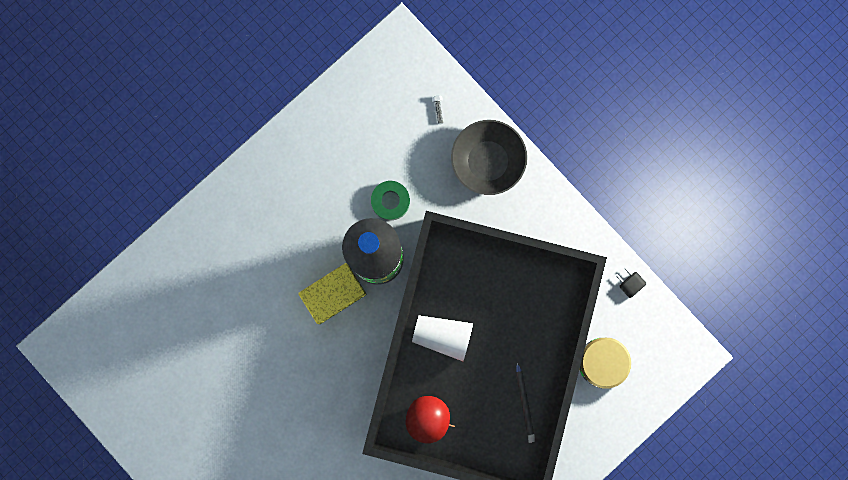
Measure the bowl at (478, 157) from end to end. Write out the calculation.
Actual size ≈ 12.7 cm
Edges: (451, 157), (526, 157)
Size in pixels = 526 - 451 = 75 px
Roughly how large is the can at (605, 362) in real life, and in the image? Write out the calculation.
Actual size ≈ 8.4 cm
Edges: (600, 387), (612, 338)
Size in pixels = sqrt((612 - 600)^2 + (387 - 338)^2) = 50 px
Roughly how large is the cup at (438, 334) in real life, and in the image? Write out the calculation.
Actual size ≈ 9.0 cm
Edges: (415, 329), (468, 342)
Size in pixels = sqrt((468 - 415)^2 + (342 - 329)^2) = 55 px
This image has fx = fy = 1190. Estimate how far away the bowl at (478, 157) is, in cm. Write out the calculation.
Depth = focal length * actual size / size in pixels = 1190 * 12.7 / 75 = 201.5 cm
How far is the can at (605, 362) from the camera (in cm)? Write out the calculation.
Depth = focal length * actual size / size in pixels = 1190 * 8.4 / 50 = 199.9 cm
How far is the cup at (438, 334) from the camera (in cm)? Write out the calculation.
Depth = focal length * actual size / size in pixels = 1190 * 9.0 / 55 = 194.7 cm
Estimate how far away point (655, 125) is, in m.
2.89
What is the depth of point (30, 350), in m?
2.02
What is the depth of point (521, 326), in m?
2.02
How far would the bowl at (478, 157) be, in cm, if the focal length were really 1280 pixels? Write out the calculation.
Depth = focal length * actual size / size in pixels = 1280 * 12.7 / 75 = 216.7 cm
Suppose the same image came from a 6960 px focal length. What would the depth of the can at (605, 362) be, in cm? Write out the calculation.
Depth = focal length * actual size / size in pixels = 6960 * 8.4 / 50 = 1169.3 cm
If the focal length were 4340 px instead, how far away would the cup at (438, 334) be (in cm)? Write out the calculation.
Depth = focal length * actual size / size in pixels = 4340 * 9.0 / 55 = 710.2 cm
